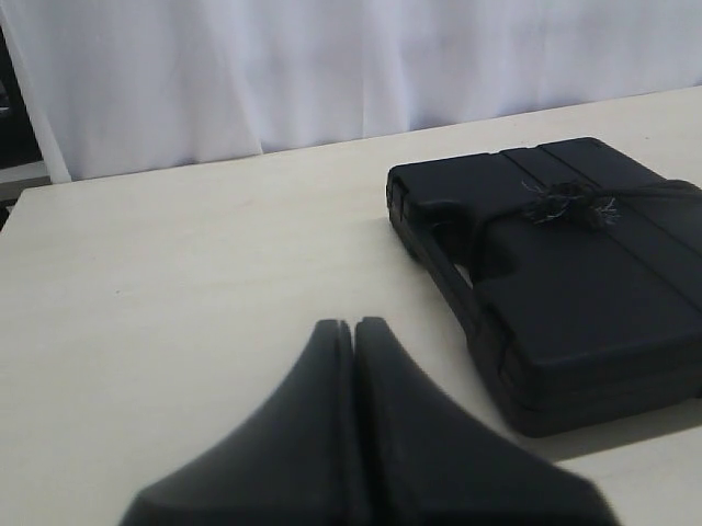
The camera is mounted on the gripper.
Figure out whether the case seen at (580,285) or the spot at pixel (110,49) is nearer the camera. It looks like the case seen at (580,285) is nearer.
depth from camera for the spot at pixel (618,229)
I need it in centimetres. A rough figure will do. I'd estimate 38 cm.
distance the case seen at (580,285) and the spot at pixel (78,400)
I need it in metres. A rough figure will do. I get 0.33 m.
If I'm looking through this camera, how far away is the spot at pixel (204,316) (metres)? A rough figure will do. 0.42 m, roughly.
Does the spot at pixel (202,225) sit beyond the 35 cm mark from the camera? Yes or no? Yes
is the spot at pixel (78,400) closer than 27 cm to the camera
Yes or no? No
